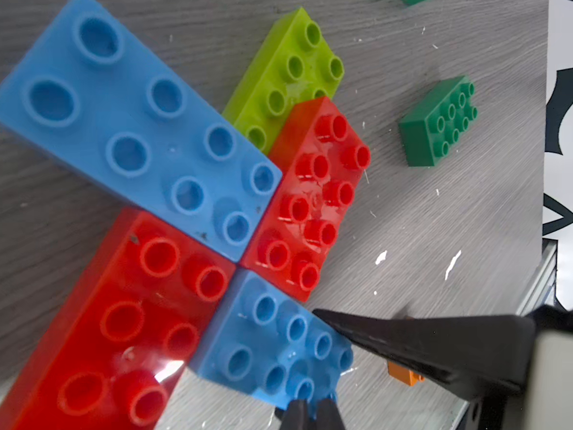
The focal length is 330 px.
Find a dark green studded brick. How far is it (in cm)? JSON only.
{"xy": [435, 124], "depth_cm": 20.4}
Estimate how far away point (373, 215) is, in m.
0.21
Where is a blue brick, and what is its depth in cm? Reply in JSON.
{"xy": [92, 97], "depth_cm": 6.7}
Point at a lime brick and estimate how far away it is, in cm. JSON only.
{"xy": [295, 69], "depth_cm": 12.1}
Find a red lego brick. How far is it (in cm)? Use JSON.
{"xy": [72, 423], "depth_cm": 6.8}
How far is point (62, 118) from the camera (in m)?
0.07
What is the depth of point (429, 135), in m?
0.21
